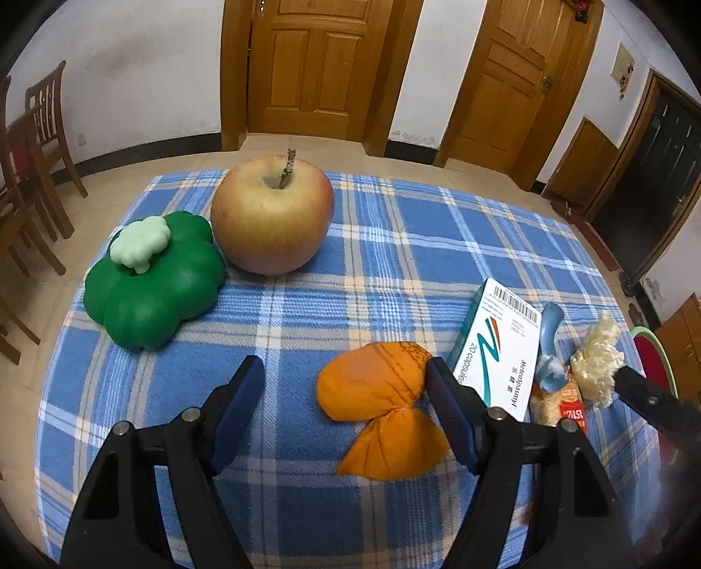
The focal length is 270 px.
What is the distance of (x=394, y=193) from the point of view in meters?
0.237

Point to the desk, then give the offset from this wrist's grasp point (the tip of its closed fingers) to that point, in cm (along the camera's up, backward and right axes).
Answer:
[394, 245], offset (6.7, -6.0, 3.4)

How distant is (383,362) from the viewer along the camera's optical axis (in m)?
0.110

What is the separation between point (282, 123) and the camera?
1.493 m

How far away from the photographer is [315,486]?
0.302 ft

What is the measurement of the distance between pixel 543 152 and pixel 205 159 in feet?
7.872

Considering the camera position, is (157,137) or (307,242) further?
(157,137)

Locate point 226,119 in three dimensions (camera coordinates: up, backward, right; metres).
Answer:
(0.972, -1.198, -0.693)

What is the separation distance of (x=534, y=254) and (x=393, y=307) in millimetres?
182

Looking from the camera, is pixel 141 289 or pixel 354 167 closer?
pixel 141 289

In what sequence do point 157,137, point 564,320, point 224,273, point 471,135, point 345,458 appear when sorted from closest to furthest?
point 345,458, point 224,273, point 564,320, point 157,137, point 471,135

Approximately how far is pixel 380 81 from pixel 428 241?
5.151 ft

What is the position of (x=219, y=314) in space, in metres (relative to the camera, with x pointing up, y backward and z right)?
(-0.014, -0.135, -0.070)

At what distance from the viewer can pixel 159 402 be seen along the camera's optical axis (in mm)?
99

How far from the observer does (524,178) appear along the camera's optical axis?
1.755 m

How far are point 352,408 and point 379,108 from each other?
1637 millimetres

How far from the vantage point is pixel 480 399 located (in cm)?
8.1

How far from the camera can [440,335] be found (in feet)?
0.490
